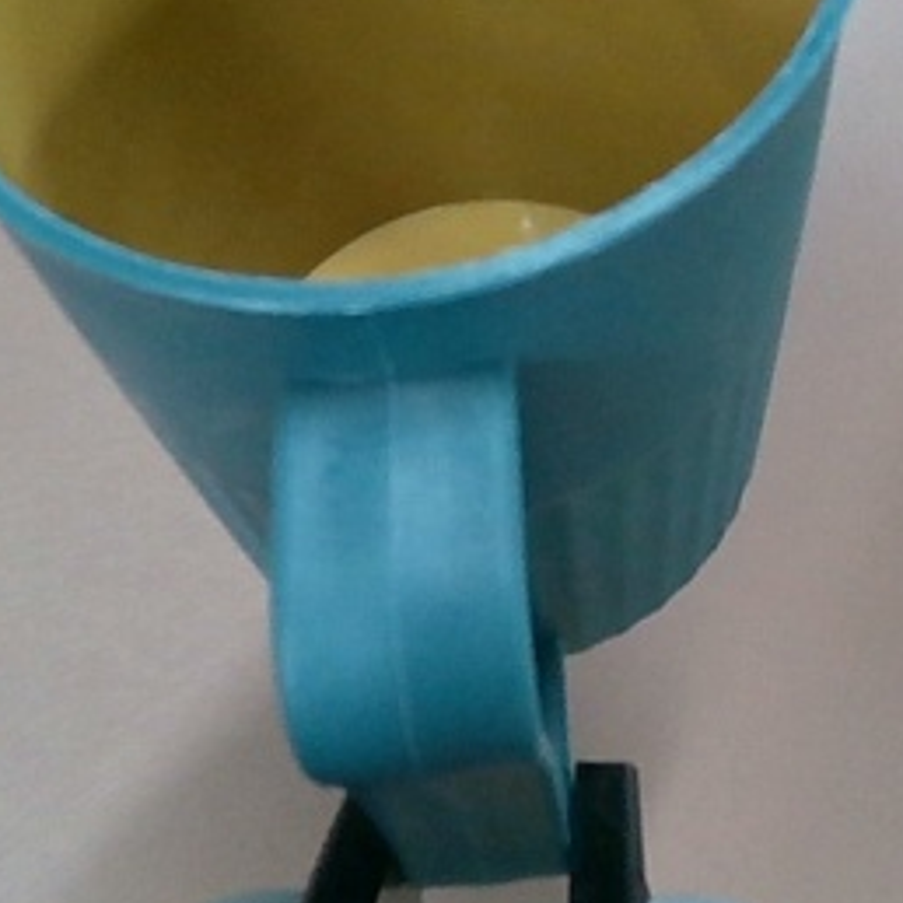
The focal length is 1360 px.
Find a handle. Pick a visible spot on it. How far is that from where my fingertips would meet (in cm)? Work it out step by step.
Where the fingertips would meet: at (492, 839), depth ≈ 16.4 cm
Handle: at (421, 694), depth ≈ 8.7 cm
Ahead = object depth - fingertip depth = 8.7 - 16.4 = -7.7 cm
Right of the fingertips ≈ 0.0 cm
Down from the fingertips ≈ -3.9 cm
Total distance = √(ahead² + right² + down²) = √((-7.7)² + 0.0² + (-3.9)²) = 8.6 cm
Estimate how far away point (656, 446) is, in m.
0.120
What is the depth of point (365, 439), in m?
0.093
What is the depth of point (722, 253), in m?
0.104
